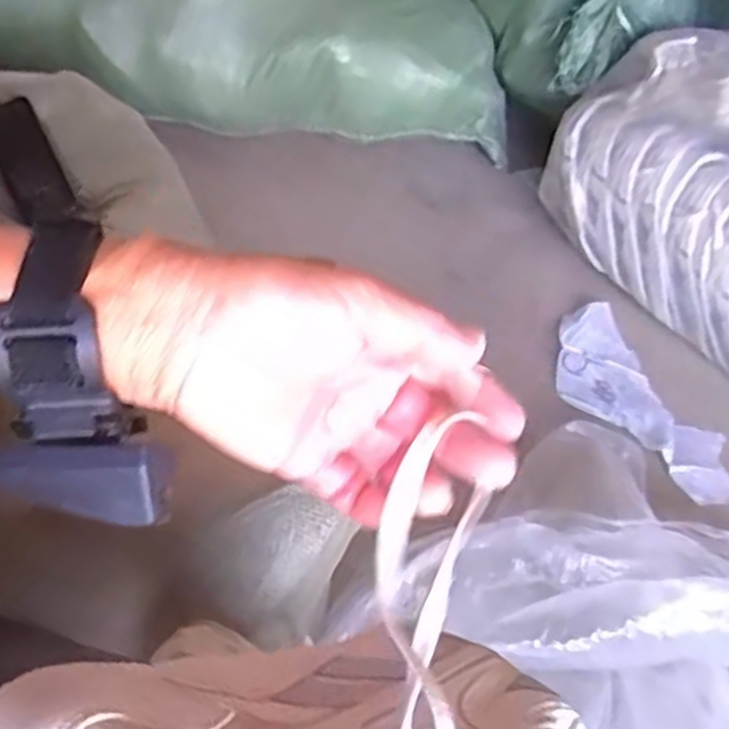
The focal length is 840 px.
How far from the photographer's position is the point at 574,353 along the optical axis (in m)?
1.032

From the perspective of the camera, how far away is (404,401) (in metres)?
0.321

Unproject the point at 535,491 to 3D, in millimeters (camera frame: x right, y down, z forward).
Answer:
(167, 125, 822)

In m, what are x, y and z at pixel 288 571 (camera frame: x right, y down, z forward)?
(-0.054, 0.149, 0.594)

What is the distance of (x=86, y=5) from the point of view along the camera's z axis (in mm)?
1173

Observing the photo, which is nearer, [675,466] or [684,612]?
[684,612]

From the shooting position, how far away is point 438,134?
1284mm

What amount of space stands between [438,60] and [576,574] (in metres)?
0.826

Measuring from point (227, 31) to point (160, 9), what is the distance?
3.83 inches

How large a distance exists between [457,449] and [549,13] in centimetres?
104.1

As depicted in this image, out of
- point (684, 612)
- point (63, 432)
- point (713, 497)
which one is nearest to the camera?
point (63, 432)

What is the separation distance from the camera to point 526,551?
66.8 centimetres

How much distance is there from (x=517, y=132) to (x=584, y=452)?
26.04 inches

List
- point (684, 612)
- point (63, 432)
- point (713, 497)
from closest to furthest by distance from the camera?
point (63, 432) < point (684, 612) < point (713, 497)

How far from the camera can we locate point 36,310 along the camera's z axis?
0.266m

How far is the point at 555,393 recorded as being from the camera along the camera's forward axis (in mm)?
980

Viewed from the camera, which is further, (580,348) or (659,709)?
(580,348)

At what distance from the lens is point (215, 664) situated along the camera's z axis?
30.3 cm

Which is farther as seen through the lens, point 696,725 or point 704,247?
point 704,247

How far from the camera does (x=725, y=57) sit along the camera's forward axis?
102.3 centimetres

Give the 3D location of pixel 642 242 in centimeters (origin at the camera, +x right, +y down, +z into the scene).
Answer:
(33.0, -14.4, 102.1)

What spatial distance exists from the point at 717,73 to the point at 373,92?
45.5 centimetres

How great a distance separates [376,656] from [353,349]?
122mm
